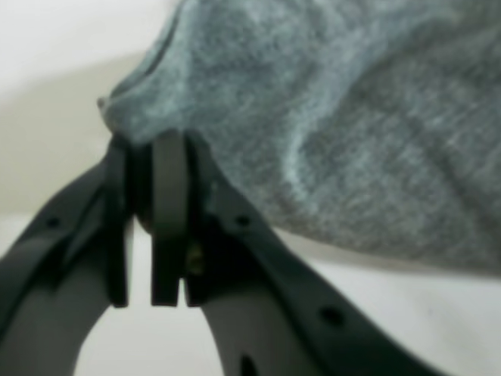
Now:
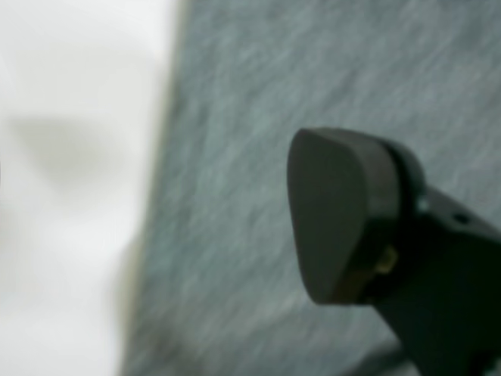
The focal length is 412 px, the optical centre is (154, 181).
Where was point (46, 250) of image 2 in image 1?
[119, 8]
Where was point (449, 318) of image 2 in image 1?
on the gripper
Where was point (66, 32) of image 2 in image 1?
out of view
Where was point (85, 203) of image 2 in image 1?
out of view
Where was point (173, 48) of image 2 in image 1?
out of view
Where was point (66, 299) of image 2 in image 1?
[136, 45]
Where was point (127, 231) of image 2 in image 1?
out of view
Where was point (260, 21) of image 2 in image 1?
out of view
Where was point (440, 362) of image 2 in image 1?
on the gripper
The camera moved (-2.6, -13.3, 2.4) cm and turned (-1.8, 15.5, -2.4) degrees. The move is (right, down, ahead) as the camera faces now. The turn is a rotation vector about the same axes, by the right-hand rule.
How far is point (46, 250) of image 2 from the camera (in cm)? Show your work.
Same point in image 1: (119, 8)
Lens distortion: small
Without the rotation = (119, 8) rotated by (1.8, -15.5, 2.4) degrees = (8, -22)
Shift in y = -22 − 250 = -272 px
Pixels from centre = -22 − 181 = -203 px
Depth = (focal length × move down − pixels from centre × move ahead) / shift = (412 × (-13.3) − (-203) × 2.4) / (-272) = (-5479.6 − (-487.2)) / (-272) = -4992.4 / (-272) = 18.4 cm
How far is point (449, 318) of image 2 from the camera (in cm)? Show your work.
Same point in image 1: it moves with the camera, so can't triangulate
Depth ≈ 6.4 cm
